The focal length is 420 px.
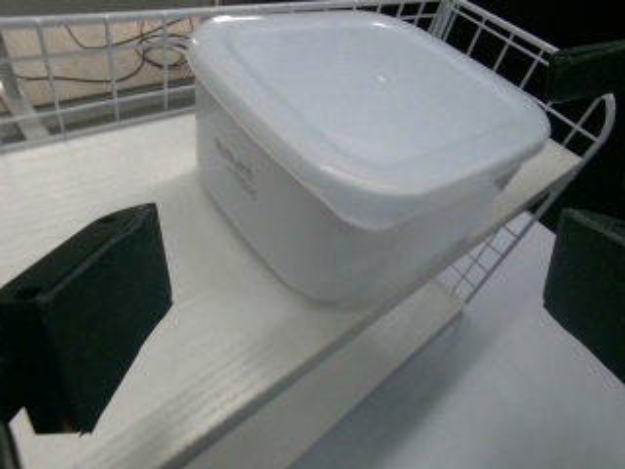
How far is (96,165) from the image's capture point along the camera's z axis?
0.19m

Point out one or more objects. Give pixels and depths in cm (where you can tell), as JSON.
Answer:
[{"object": "pale board", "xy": [61, 196], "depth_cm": 17.8}, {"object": "basket", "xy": [40, 88]}, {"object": "box", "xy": [325, 184], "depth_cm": 11.9}]

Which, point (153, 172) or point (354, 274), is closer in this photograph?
point (354, 274)

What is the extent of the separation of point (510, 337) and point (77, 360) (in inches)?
17.43

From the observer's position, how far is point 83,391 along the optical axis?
0.222 feet

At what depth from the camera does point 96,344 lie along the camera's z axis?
71 mm

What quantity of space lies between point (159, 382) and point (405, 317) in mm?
299

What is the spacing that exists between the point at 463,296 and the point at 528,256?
0.430ft

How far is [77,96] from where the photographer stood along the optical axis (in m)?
1.52

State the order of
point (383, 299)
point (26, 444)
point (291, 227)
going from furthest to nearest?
point (383, 299) > point (291, 227) > point (26, 444)

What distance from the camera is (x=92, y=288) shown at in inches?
2.74

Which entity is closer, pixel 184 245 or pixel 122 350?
pixel 122 350

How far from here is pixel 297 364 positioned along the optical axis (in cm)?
14.5

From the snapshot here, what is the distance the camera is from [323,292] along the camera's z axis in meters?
0.16

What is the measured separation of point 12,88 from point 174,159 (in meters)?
1.52

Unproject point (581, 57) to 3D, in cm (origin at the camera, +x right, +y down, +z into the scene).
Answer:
(13.2, -8.7, 20.2)

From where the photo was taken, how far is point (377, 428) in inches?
13.25

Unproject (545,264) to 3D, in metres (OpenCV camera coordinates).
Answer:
(0.292, 0.038, 0.516)
